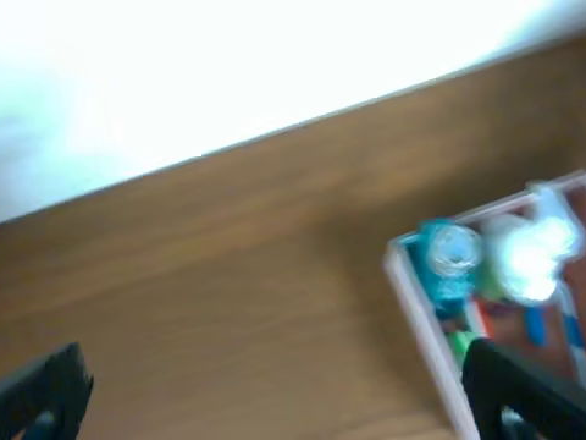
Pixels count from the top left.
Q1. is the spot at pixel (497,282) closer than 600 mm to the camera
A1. Yes

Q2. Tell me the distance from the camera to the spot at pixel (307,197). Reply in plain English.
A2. Seen from the camera, the spot at pixel (307,197) lies at a depth of 515 mm.

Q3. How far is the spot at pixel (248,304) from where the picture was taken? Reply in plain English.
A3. In camera coordinates, the spot at pixel (248,304) has a depth of 477 mm.

